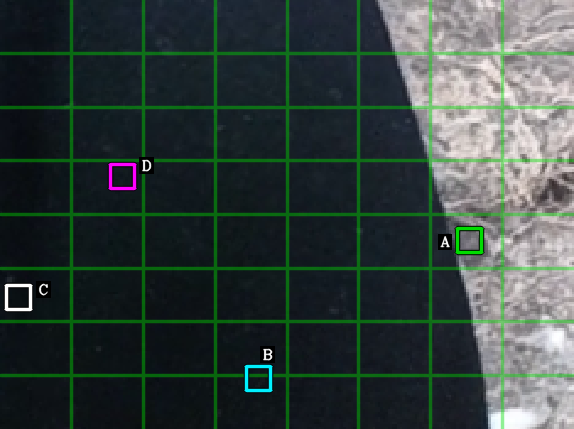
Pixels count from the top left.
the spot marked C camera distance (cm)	9.4
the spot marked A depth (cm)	11.2
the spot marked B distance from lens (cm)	9.9
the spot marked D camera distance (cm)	9.9
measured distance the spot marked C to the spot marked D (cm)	2.4
